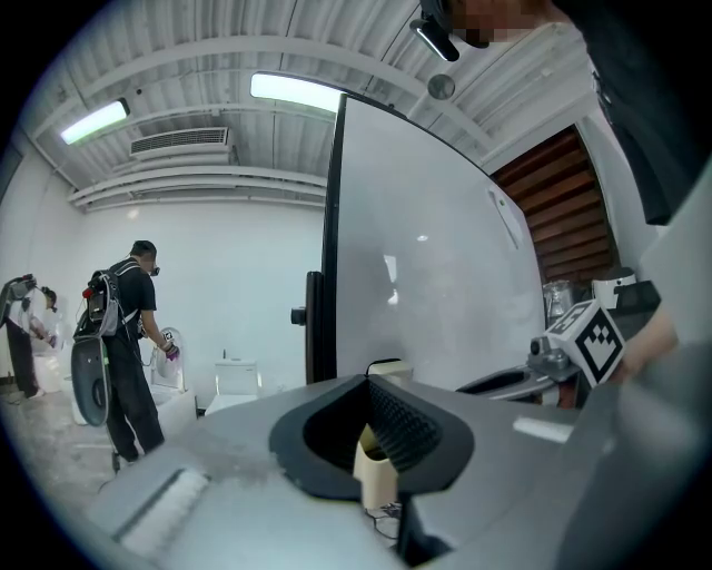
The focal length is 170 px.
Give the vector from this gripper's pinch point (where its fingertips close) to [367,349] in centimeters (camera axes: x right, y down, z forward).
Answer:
(0.3, 3.7, 12.8)

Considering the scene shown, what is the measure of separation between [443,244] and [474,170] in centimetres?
47.5

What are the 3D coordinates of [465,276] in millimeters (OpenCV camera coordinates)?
(248, -26, 357)

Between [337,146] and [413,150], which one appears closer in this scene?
[337,146]

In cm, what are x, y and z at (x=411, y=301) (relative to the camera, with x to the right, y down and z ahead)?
(8.8, 2.3, 28.3)

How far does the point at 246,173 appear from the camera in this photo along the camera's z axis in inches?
48.70

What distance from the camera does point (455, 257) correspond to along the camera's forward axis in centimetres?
35.2

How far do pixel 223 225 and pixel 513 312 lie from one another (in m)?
2.429

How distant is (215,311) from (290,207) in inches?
56.24

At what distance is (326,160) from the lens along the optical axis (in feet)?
5.122

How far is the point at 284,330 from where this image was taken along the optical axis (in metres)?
1.624

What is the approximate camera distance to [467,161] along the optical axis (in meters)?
0.497

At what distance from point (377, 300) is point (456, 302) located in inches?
7.69

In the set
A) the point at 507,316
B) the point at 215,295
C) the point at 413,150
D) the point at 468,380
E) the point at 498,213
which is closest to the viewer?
the point at 468,380

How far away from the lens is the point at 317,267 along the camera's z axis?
186.8 cm

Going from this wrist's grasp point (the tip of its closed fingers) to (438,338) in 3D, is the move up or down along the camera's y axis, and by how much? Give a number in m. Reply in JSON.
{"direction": "down", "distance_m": 0.045}

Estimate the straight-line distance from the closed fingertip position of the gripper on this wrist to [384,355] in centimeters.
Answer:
14.9

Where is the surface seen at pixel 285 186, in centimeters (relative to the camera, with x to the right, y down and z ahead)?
(-77.3, -104.9, 150.3)

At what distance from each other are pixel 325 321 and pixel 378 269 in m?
0.117

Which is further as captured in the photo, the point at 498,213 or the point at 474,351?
the point at 498,213

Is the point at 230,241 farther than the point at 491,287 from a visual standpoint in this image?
Yes

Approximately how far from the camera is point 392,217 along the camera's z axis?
0.969 feet

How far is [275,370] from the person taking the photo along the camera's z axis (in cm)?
151.3

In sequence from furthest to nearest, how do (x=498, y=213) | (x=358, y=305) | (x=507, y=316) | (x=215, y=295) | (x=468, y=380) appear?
(x=215, y=295), (x=498, y=213), (x=507, y=316), (x=468, y=380), (x=358, y=305)

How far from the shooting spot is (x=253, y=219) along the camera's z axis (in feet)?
5.401

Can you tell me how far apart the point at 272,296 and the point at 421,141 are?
1734 millimetres

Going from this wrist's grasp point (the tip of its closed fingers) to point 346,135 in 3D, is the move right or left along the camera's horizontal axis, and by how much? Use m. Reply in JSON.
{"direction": "left", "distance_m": 0.037}
